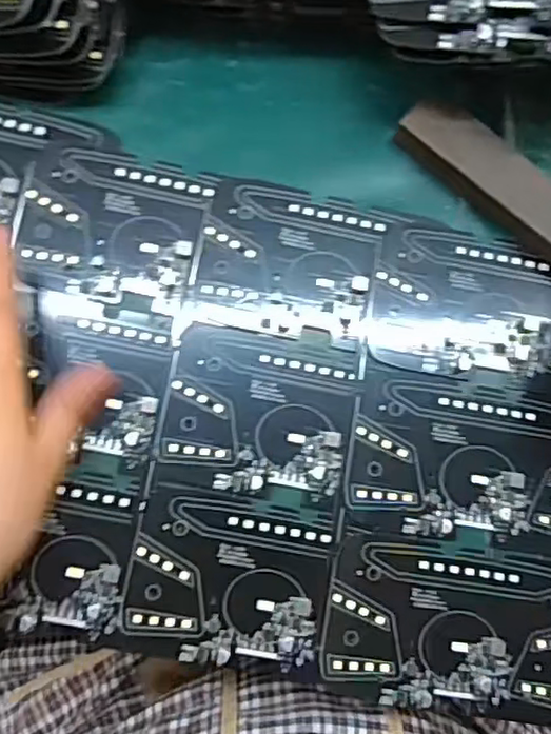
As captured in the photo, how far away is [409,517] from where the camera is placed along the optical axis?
0.323 m

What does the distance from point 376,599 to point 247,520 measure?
0.236 ft

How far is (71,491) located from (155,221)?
13.9 cm

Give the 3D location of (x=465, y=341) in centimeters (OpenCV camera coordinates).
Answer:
(9.6, -1.1, 34.3)

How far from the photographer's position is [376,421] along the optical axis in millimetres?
330

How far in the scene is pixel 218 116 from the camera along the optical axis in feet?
1.192

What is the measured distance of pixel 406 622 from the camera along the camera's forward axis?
12.34 inches

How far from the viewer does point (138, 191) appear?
0.349 metres

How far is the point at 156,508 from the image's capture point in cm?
31.5

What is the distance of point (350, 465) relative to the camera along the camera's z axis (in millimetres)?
325

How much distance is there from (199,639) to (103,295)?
171 mm

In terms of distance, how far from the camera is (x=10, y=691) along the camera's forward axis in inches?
16.44

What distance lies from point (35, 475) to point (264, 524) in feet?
0.348

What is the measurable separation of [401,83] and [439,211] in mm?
72

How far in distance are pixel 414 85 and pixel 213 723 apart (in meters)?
0.351

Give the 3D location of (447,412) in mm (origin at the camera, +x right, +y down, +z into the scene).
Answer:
(85, 24, 335)

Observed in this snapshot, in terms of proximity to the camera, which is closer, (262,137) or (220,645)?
(220,645)

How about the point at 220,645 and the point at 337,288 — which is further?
the point at 337,288

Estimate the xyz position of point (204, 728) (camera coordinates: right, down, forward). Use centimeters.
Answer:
(-3.6, 18.9, 33.8)

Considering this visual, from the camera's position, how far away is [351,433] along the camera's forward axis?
328 mm

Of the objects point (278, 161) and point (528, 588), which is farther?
point (278, 161)
